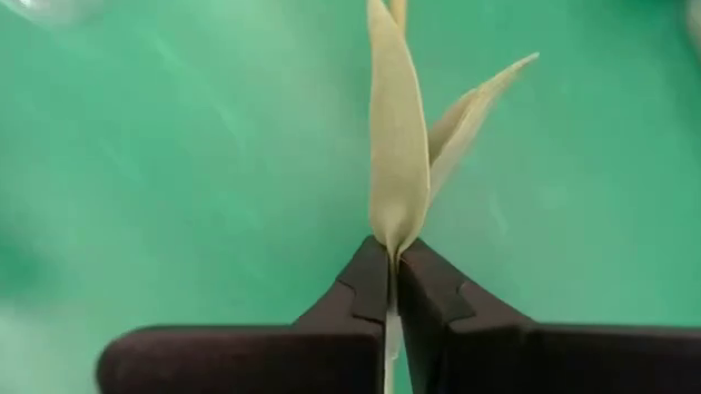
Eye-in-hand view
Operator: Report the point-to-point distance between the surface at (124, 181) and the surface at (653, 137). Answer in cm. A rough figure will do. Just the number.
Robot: 24
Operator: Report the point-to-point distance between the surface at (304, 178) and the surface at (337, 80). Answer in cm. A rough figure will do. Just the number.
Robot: 5
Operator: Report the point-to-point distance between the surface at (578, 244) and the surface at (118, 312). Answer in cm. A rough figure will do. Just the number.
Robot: 21
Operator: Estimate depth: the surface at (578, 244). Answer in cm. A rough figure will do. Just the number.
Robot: 15
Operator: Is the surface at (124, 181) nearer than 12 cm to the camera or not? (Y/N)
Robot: N
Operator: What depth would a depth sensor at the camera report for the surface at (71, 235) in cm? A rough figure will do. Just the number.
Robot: 17
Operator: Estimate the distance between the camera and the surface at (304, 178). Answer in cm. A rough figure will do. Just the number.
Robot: 16
